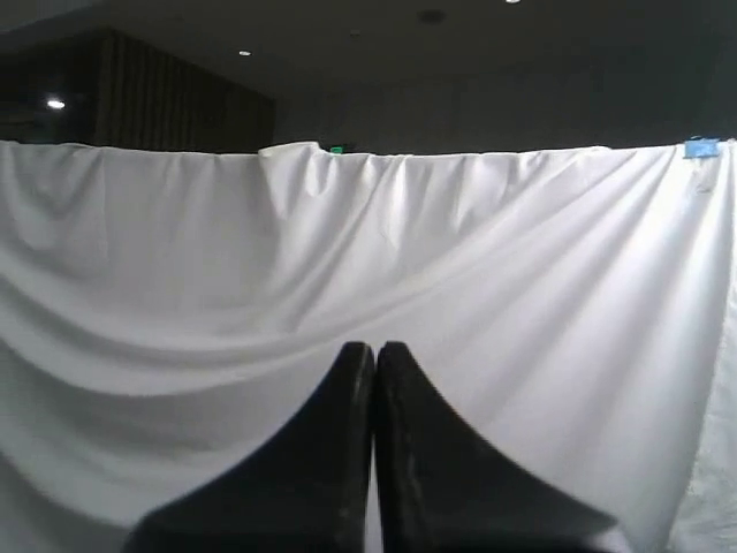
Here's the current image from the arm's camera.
Question: I'd like the distance from the camera to the surface at (68, 65).
Answer: about 4.04 m

Question: Order the surface at (451, 313) and the surface at (134, 441) by distance to the camera: which is closest?
Answer: the surface at (451, 313)

Question: The surface at (205, 279) — depth?
Answer: about 1.43 m

Question: At what distance from the camera does the surface at (547, 415) appear?
Answer: about 1.07 m

Question: the depth at the surface at (234, 531)?
Answer: about 0.05 m

